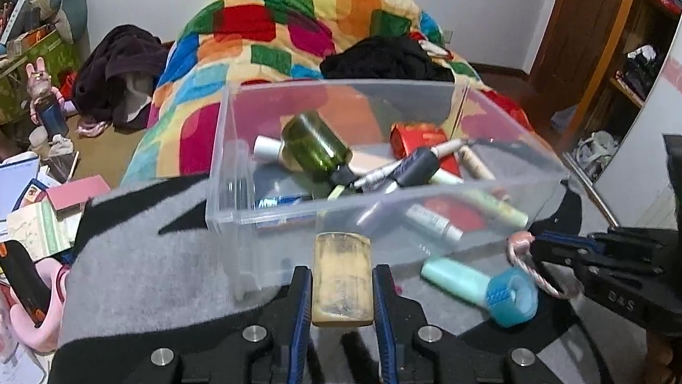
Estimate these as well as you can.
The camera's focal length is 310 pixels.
> Estimate how far from the lens the green bottle is. I need it in cm.
24.5
> gripper aperture needed for the green bottle (cm)?
3.9
> Please tell me the depth of the colourful quilt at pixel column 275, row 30 as seen from the camera. I need it in cm.
67.2
> Give the 3D distance separating the colourful quilt at pixel column 275, row 30 and the green bottle at pixel column 317, row 148. I need it in cm.
58.6
